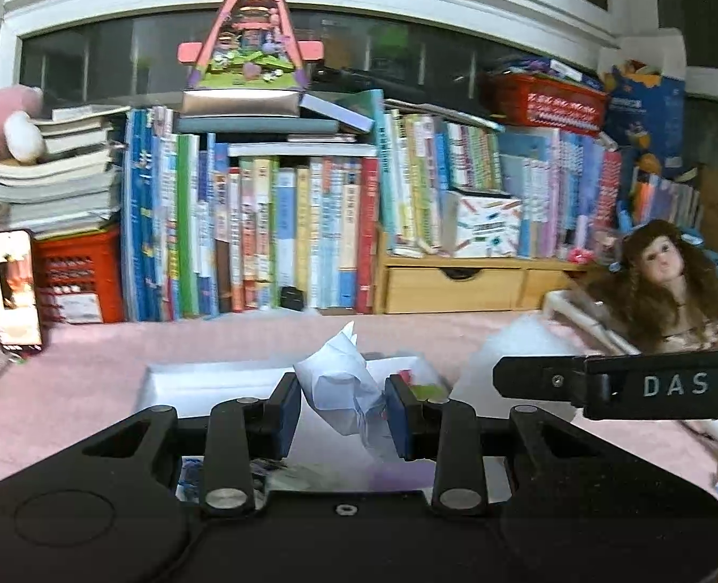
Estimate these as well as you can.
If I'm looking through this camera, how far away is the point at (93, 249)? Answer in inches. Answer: 16.9 in
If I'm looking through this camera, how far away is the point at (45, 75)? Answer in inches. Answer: 21.6 in
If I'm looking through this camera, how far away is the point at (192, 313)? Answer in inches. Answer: 21.6 in
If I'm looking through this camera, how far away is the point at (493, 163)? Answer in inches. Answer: 24.4 in
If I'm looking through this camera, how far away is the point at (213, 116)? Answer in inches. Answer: 18.5 in
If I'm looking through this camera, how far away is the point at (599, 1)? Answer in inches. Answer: 24.5 in
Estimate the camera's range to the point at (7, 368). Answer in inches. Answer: 13.6 in
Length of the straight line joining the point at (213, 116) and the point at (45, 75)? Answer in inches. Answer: 20.4 in
